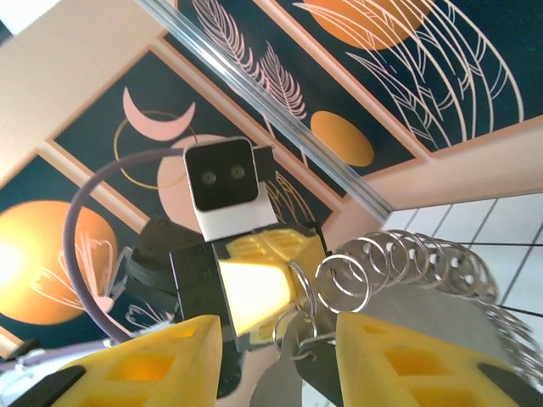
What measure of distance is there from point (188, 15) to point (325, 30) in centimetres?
39.1

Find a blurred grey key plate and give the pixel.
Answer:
(433, 309)

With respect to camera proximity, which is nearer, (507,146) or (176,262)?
(176,262)

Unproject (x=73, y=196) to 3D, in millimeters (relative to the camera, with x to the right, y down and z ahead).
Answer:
(-433, -24, 729)

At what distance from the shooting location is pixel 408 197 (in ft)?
2.628

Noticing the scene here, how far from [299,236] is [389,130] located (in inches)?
21.92

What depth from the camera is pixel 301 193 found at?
87.0 cm

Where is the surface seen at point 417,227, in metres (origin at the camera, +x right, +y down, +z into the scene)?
(0.311, 0.044, 0.712)

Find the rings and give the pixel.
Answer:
[399, 263]

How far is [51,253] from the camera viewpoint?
2.319 ft

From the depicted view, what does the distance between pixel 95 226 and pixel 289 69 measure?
54.2cm

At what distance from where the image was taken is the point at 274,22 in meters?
0.619

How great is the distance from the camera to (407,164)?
27.78 inches

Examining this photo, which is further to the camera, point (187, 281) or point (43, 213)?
point (43, 213)

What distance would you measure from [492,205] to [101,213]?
30.55 inches

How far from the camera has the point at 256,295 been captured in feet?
0.453

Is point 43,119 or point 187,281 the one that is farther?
point 43,119

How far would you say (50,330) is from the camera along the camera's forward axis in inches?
27.31

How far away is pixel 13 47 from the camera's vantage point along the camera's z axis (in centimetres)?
72.1
